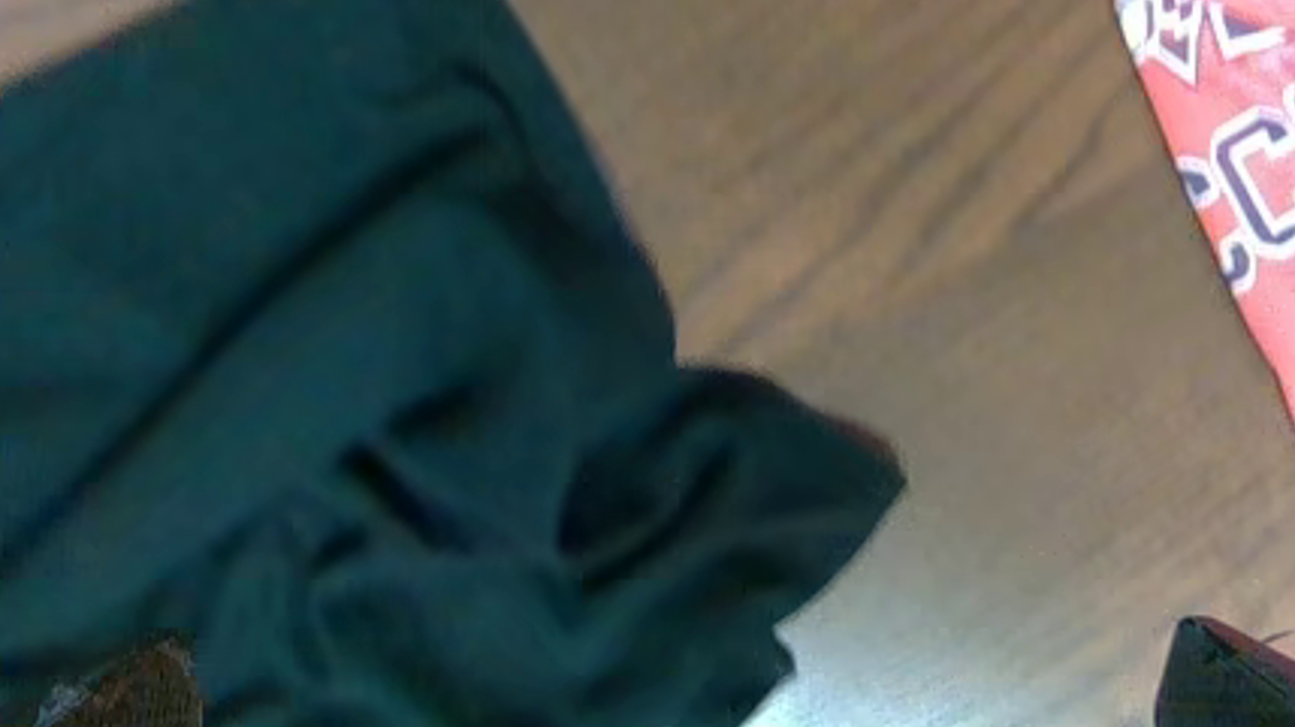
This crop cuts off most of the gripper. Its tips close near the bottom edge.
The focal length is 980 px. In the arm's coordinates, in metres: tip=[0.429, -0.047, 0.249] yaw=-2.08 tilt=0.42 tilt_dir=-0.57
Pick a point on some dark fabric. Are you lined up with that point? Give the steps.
Dark fabric: at (191, 363)
Going straight down, the gripper lands at: (652, 441)
Gap right in the picture ≈ -0.162 m
Gap up in the picture ≈ 0.026 m
Picture right, in the arm's axes = (cos(yaw), sin(yaw)) = (cos(-2.08), sin(-2.08)) = (-0.487, -0.873)
Picture up, in the arm's axes = (-sin(yaw), cos(yaw)) = (0.873, -0.487)
Move = gap right × picture right + gap up × picture up = -0.162 × (-0.487, -0.873) + 0.026 × (0.873, -0.487) = (0.102, 0.129) m
Target = tip + move = (0.429, -0.047) + (0.102, 0.129) = (0.531, 0.082) m
Distance to move = √(0.102² + 0.129²) = 0.164 m
Lined up (within 0.02 m)? 0.164 ≥ 0.02, so no
